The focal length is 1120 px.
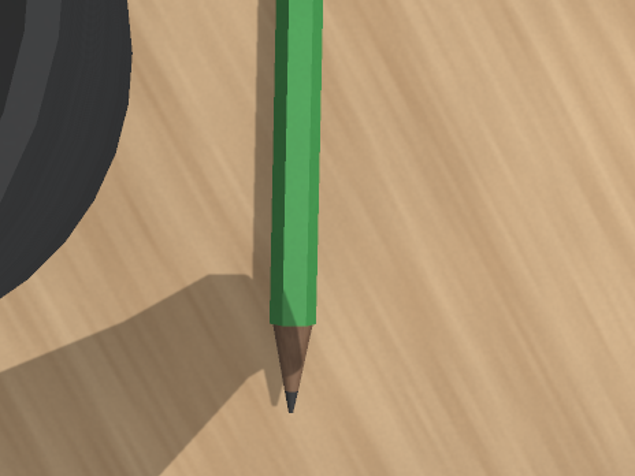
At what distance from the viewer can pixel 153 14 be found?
173 millimetres

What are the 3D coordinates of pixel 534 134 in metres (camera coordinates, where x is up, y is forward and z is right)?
(0.016, 0.179, 0.034)

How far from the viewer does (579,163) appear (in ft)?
0.59

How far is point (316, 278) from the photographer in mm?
173

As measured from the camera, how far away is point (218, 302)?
0.576 feet

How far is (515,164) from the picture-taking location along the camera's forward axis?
0.586 ft

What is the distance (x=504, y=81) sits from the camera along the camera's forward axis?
178 millimetres

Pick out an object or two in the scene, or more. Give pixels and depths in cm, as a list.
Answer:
- pencil (296, 144): 16.9 cm

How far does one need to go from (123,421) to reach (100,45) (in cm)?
6.8

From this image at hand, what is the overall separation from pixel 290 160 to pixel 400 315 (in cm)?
3.1

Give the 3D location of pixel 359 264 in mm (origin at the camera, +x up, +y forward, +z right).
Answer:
(-4, 177, 7)

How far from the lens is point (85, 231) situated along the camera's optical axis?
0.17m

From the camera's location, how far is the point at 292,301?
0.17 meters
